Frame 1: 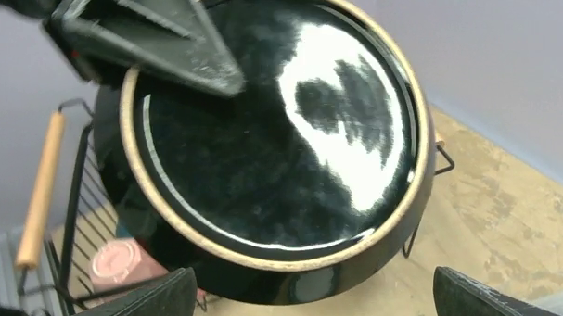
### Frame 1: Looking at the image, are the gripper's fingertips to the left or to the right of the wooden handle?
right

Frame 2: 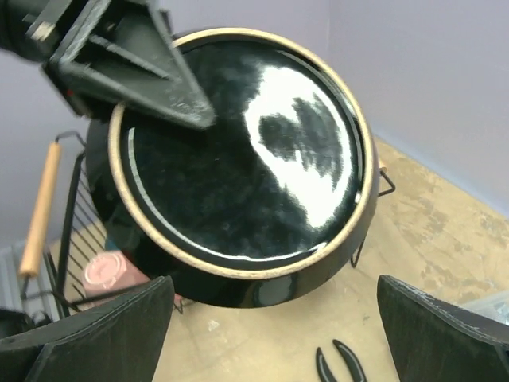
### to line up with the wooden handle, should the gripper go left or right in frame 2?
left

